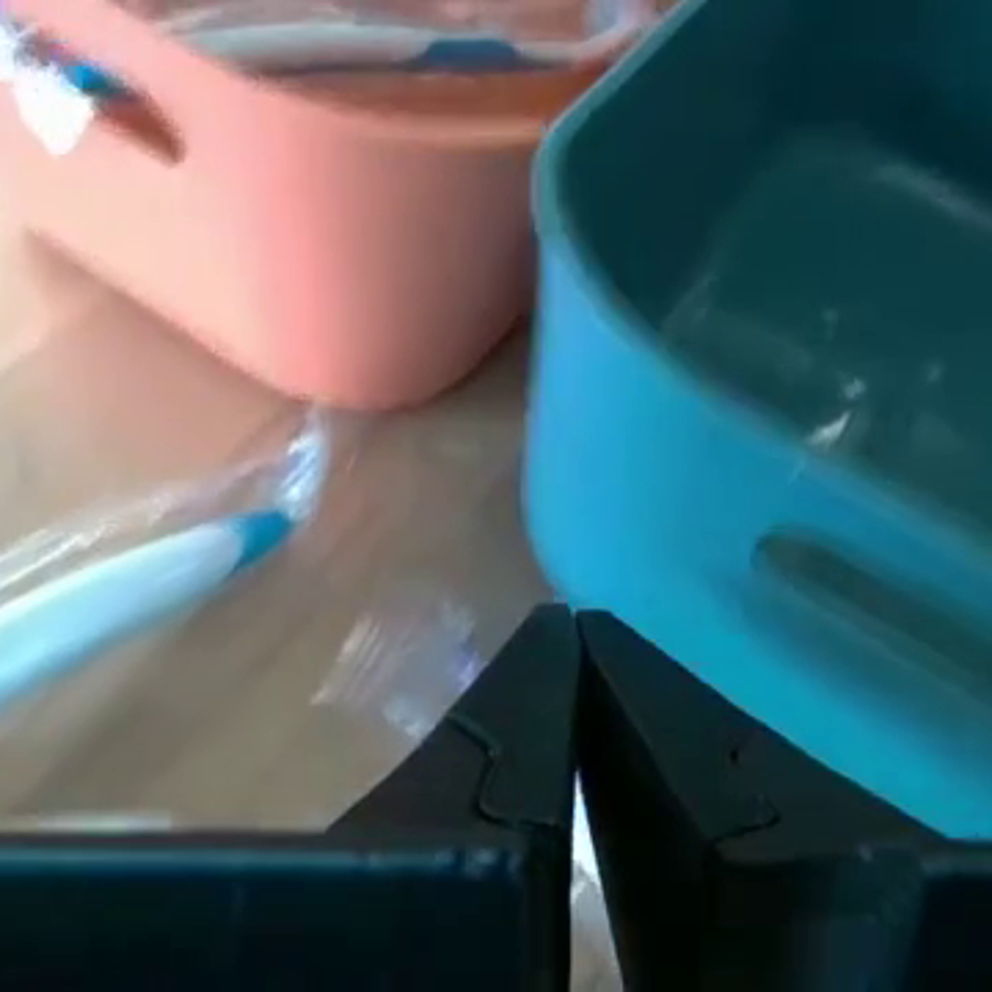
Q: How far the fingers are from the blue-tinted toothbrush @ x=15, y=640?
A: 8.8 cm
